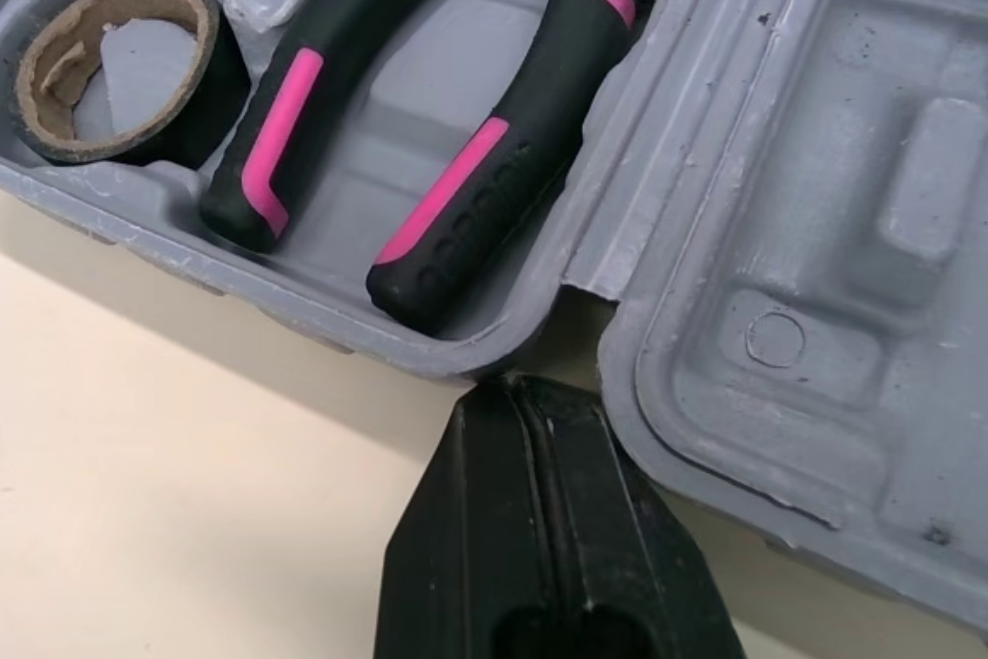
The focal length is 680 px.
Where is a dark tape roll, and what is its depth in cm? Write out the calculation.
Pixel: (62, 57)
Edge pixels: (18, 63), (246, 69)
Size in pixels = sqrt((246 - 18)**2 + (69 - 63)**2) = 228 px
Actual size ~ 4.2 cm
Depth = focal length * actual size / size in pixels = 680 * 4.2 / 228 = 12.5 cm
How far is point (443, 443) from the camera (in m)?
0.078
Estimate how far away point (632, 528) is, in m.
0.064
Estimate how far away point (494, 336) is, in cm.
8.0
